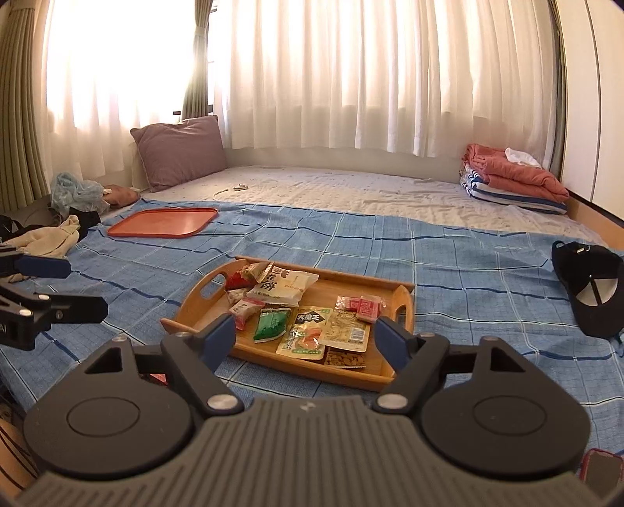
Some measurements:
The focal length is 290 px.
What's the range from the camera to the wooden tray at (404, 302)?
45.8 cm
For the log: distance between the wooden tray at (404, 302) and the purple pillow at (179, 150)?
148.2 cm
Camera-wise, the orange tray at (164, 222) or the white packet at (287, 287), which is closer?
the white packet
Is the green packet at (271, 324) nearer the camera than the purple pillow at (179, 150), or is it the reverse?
the green packet
